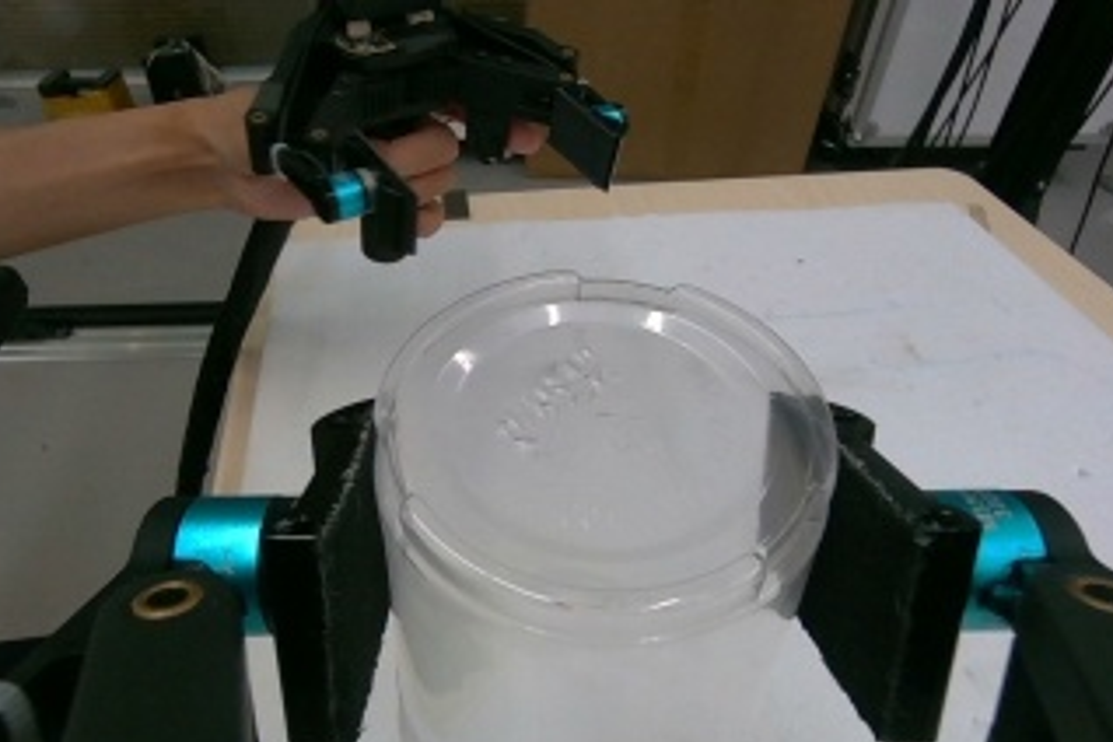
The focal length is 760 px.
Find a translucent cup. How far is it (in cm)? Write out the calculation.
Position in the image: (603, 456)
Opposite edges: (390, 556), (810, 556)
Size in the image = 810 - 390 = 420 px
Physical size ~ 4.5 cm
Distance from the camera = focal length * physical size / size in the image = 760 * 4.5 / 420 = 8.1 cm
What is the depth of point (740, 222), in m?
0.55
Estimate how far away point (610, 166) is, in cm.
29.6
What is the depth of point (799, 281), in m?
0.50
